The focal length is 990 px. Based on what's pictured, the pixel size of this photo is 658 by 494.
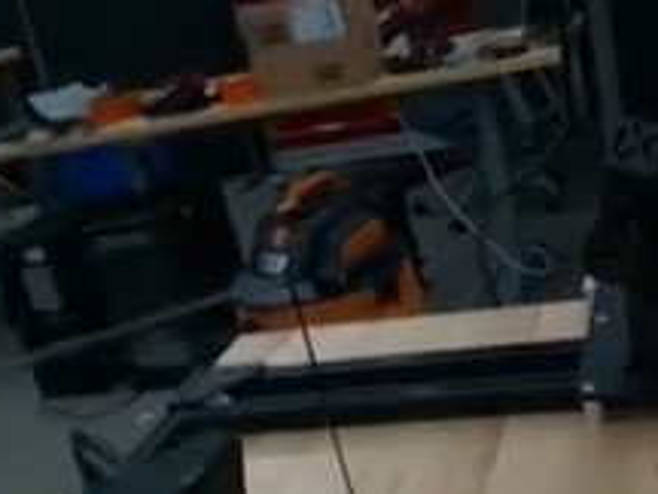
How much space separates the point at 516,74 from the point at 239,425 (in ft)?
7.08

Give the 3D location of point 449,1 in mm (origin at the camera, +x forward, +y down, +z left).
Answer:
(3180, -780, -393)

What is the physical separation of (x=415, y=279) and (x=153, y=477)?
8.131ft

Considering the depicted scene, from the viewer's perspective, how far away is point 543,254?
302.5cm

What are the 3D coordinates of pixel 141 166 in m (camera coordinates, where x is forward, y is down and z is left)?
(3.414, -0.263, 0.609)

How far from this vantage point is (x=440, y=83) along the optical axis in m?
2.72

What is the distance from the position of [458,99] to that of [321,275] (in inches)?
48.05

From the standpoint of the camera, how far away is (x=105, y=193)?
136.17 inches

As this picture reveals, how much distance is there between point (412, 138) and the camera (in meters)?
3.44

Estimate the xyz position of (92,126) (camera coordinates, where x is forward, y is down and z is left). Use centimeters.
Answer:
(323.1, -37.1, 72.3)

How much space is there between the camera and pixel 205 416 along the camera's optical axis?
0.76 metres

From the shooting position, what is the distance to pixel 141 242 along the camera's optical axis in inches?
123.04

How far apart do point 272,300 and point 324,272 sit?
0.16 metres

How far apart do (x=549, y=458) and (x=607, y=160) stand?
186 millimetres

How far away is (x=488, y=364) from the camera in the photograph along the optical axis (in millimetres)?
708

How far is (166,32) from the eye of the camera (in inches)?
190.88

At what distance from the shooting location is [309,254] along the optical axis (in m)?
2.35
